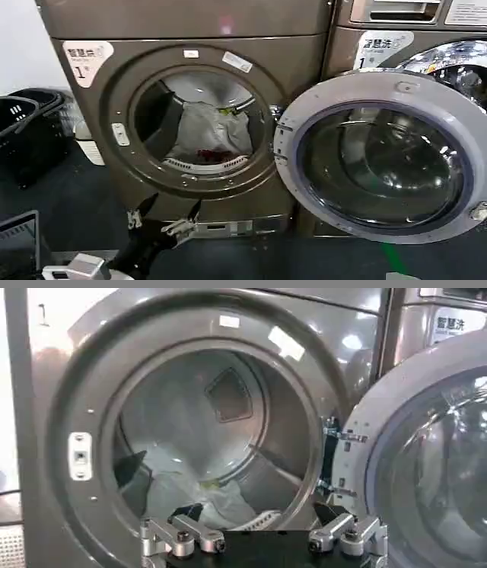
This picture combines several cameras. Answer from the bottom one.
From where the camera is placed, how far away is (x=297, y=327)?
228 mm

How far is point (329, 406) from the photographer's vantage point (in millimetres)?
243

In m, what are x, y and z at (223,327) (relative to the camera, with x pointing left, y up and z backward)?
(0.018, 0.090, -0.218)

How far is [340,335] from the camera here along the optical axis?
0.793 feet

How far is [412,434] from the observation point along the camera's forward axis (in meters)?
0.233

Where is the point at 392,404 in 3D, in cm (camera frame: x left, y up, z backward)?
(-13.1, 2.4, -22.1)

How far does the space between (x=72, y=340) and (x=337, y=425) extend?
237mm

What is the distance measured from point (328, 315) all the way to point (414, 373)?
0.093 metres

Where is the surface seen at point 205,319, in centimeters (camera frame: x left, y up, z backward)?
(3.3, 9.5, -21.4)

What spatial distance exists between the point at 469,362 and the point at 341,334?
0.107 meters

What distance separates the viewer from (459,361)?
0.212m

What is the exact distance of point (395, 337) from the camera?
9.98 inches

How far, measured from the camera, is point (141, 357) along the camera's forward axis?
0.207m

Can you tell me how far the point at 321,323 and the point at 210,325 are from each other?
0.104 meters

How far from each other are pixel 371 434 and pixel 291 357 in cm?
10.1

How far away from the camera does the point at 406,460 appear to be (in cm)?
23.4

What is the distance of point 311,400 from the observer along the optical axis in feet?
0.789

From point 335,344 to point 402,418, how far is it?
0.092 meters
